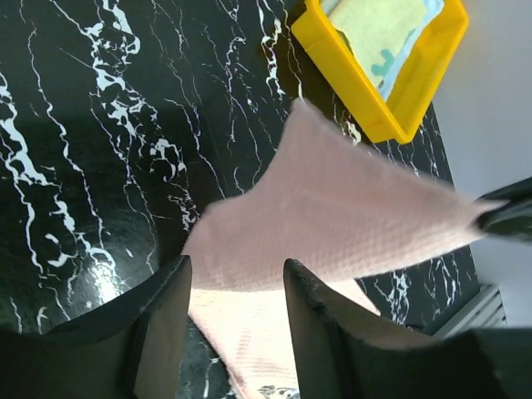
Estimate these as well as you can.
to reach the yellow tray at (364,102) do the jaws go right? yes
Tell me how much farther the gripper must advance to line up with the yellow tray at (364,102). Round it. 15 in ahead.
